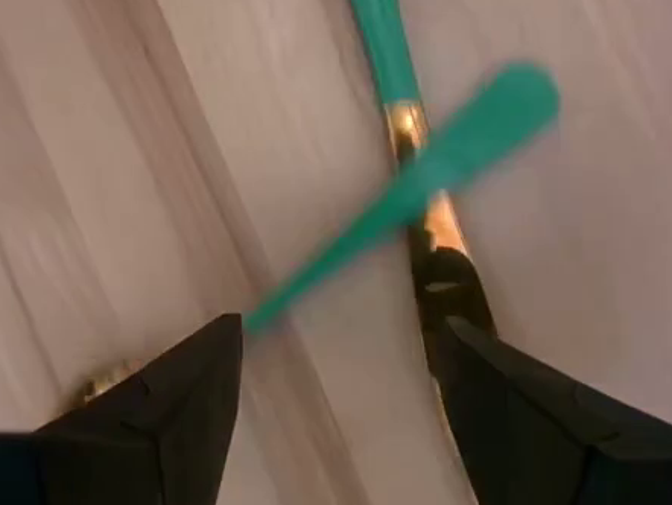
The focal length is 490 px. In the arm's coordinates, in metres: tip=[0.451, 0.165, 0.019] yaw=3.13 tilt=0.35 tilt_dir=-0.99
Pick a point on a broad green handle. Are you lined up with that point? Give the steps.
Broad green handle: pixel (379, 29)
Going straight down, the gripper lands at: (352, 303)
Offset right in the image ≈ 0.007 m
Offset up in the image ≈ 0.072 m
Image right, in the arm's axes = (cos(yaw), sin(yaw)) = (cos(3.13), sin(3.13)) = (-1.000, 0.012)
Image up, in the arm's axes = (-sin(yaw), cos(yaw)) = (-0.012, -1.000)
Move = offset right * image right + offset up * image up = 0.007 * (-1.000, 0.012) + 0.072 * (-0.012, -1.000) = (-0.008, -0.072) m
Target = tip + move = (0.451, 0.165) + (-0.008, -0.072) = (0.443, 0.093) m
Length of the move = sqrt((-0.008)^2 + (-0.072)^2) = 0.072 m
Lined up (within 0.02 m)? 0.072 >= 0.02, so no
